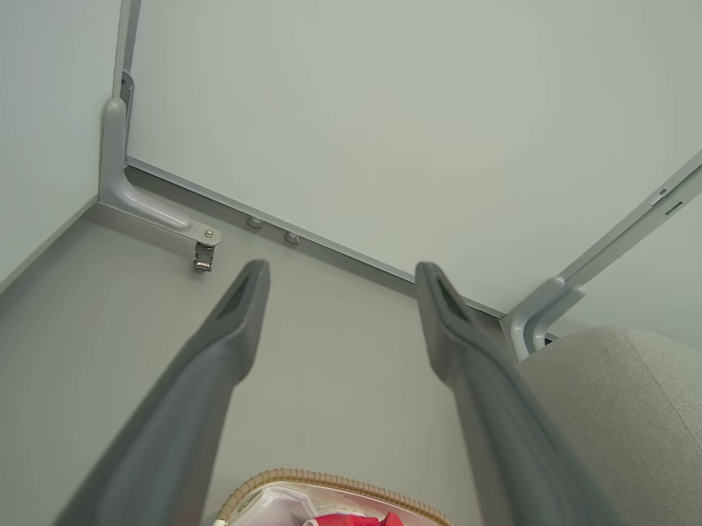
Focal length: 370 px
Tell me how far into the scene pixel (472, 115) sits, measured from the camera. I need it in millimeters.

About 668 mm

Is pixel (479, 156) nearer to the point the photo was taken from than pixel (142, 382)? Yes or no?

No

Find the distance between pixel (295, 298) and the camera. I need it in millimeters.

About 797 mm

So how far away from us is pixel (136, 210) in this picture, in millimeters?

About 652 mm

What distance separates pixel (487, 398) from the camera, in millimeters?

About 74 mm

Depth estimate for pixel (403, 68), please. I need it in millimeters.

About 626 mm

